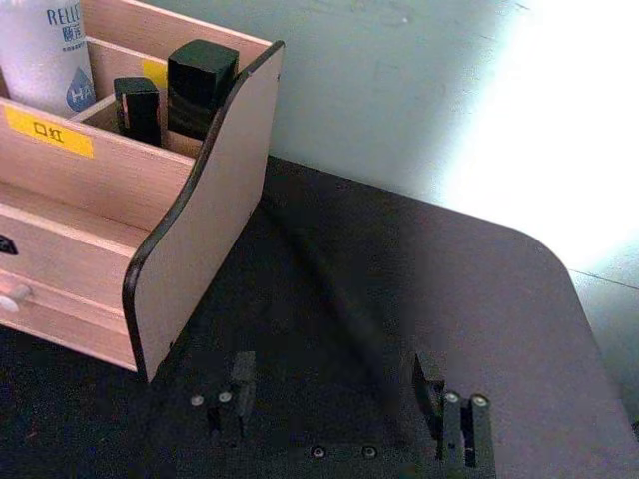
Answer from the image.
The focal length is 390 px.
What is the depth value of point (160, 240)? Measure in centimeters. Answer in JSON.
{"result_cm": 17.2}
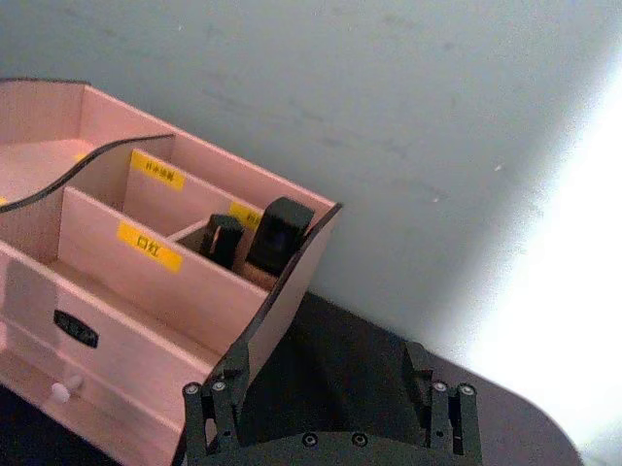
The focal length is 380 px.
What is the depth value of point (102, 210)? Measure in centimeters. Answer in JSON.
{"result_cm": 24.9}
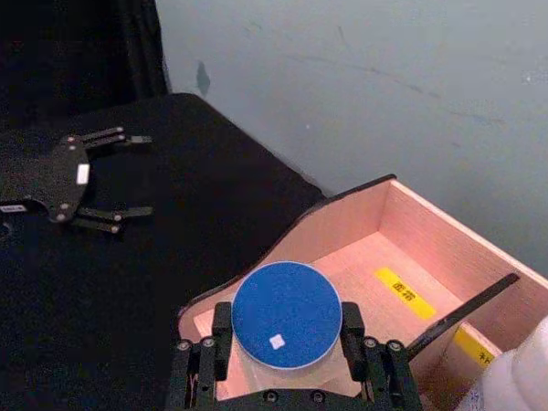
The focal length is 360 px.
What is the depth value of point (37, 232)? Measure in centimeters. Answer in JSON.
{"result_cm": 44.0}
